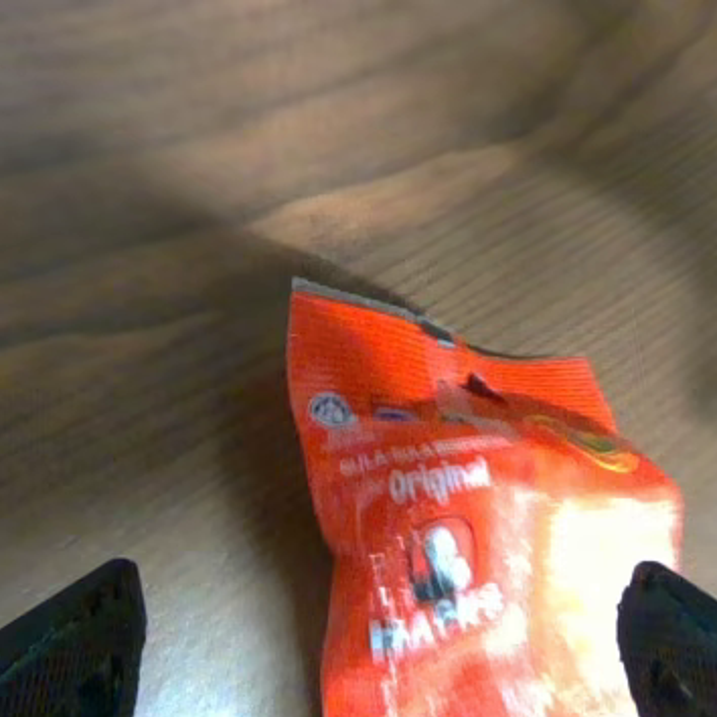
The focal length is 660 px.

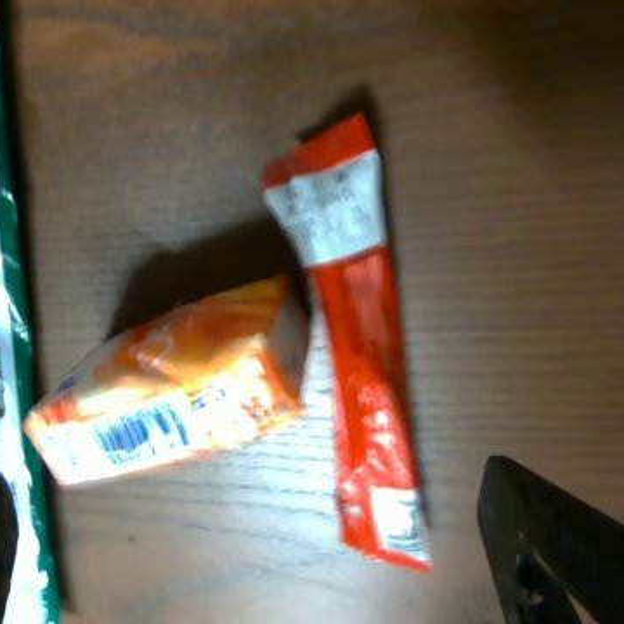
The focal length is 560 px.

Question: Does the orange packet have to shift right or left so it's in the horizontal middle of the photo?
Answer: right

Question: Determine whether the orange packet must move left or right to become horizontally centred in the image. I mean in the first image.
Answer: left

